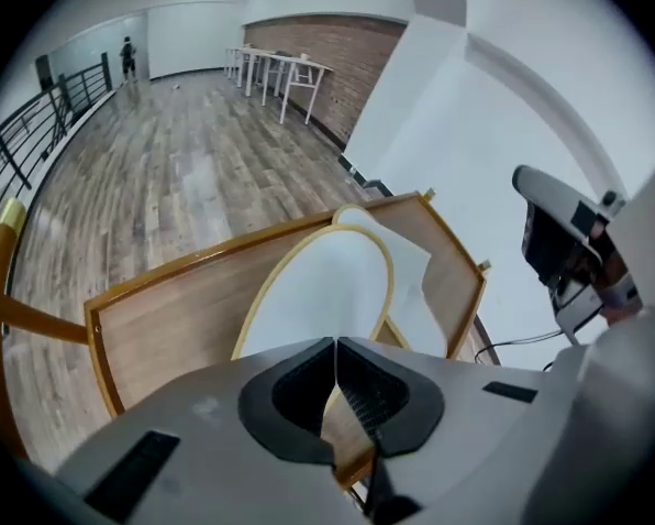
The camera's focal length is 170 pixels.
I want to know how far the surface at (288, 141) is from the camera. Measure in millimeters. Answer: 1459mm
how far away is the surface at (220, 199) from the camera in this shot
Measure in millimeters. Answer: 941mm
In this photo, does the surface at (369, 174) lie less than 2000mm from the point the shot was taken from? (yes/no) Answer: Yes
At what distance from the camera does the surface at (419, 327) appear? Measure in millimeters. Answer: 200mm
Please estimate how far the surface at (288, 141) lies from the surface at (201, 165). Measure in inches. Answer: 34.8in
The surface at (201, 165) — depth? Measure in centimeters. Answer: 100.7cm
